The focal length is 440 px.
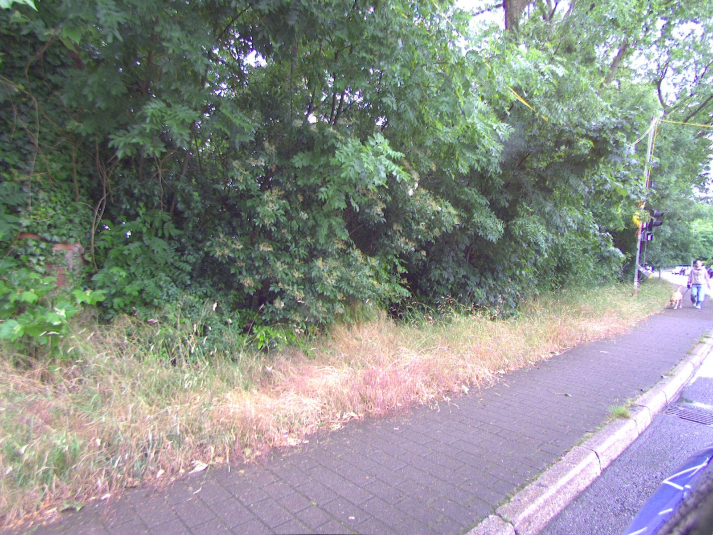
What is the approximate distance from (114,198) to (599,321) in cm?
930

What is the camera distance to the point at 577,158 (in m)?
7.42

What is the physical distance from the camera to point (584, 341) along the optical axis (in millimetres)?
7838

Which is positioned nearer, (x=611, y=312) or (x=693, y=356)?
(x=693, y=356)

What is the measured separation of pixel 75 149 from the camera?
3.89 meters

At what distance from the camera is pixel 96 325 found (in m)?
3.95

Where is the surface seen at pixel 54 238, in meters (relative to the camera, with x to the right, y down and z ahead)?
(-2.68, -0.25, 3.72)

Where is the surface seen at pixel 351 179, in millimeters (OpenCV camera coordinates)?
(-48, -707, 3705)

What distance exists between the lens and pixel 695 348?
7599 mm

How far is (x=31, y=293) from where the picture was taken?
323cm

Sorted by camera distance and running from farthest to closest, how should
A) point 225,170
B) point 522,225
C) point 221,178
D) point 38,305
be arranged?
point 522,225, point 221,178, point 225,170, point 38,305

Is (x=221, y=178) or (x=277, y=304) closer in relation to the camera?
(x=221, y=178)

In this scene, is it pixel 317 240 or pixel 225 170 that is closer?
pixel 225 170

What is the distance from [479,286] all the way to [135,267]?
5.75m

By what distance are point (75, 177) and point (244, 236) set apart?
1.65 meters

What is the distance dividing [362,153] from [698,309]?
50.9 feet

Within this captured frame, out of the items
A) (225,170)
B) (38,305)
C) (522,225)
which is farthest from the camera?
(522,225)

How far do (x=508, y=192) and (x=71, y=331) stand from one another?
7.00 m

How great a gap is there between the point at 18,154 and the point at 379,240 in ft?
13.9

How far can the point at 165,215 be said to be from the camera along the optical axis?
5077 millimetres

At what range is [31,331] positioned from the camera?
9.67 ft

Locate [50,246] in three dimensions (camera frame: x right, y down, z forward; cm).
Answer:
(-270, -17, 370)

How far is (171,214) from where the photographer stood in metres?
4.60
